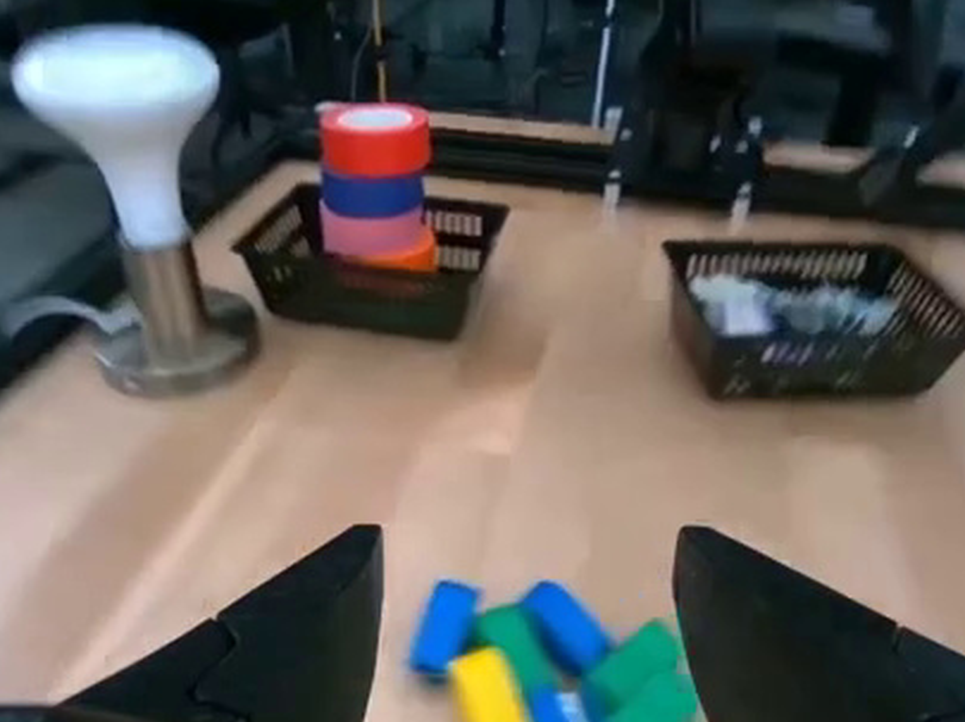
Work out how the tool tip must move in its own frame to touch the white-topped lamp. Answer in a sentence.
Expressed in the hand's own frame, the displacement to the white-topped lamp is 6.6 inches to the left, 3.3 inches up and 11.4 inches forward.
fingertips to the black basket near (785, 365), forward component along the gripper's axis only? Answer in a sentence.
Depth-wise, along the approach, the black basket near (785, 365) lies in front of the fingers by 12.2 inches.
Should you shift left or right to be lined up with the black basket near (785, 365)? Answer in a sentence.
To grasp the black basket near (785, 365), the jaws have to slide right.
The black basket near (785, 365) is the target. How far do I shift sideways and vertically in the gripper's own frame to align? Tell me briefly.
Move 6.7 inches to the right and 2.3 inches down.
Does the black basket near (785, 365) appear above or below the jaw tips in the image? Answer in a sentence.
In the image, the black basket near (785, 365) is above the jaw tips.
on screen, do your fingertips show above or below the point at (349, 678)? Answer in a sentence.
The fingertips appear above the point at (349, 678) in the picture.
